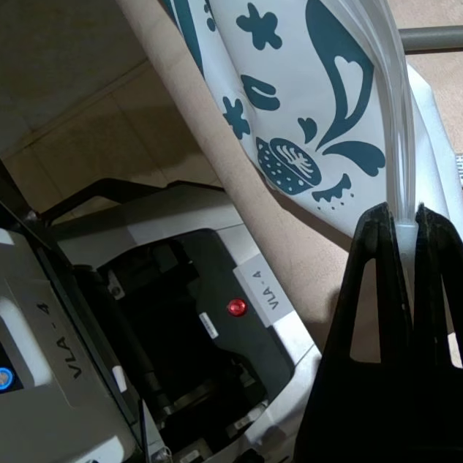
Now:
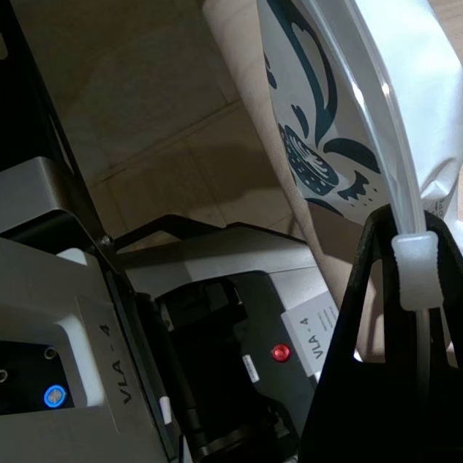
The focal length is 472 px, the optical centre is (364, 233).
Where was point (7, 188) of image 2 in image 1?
out of view
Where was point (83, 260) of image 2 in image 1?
[9, 240]
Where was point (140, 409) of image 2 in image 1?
[92, 382]
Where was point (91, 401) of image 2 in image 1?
[38, 380]
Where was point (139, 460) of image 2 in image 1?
[98, 430]
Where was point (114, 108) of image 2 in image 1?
[26, 65]
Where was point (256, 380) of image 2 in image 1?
[215, 336]
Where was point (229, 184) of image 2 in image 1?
[165, 140]
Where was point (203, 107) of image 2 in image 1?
[127, 58]
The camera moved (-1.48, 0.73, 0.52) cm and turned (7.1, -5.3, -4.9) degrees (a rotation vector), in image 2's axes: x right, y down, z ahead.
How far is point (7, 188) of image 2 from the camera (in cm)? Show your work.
In image 1: out of view, so can't triangulate
Estimated depth ≈ 38.1 cm
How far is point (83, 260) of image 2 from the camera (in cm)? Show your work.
In image 1: (9, 240)
Lens distortion: too large to triangulate
Estimated depth ≈ 37.0 cm
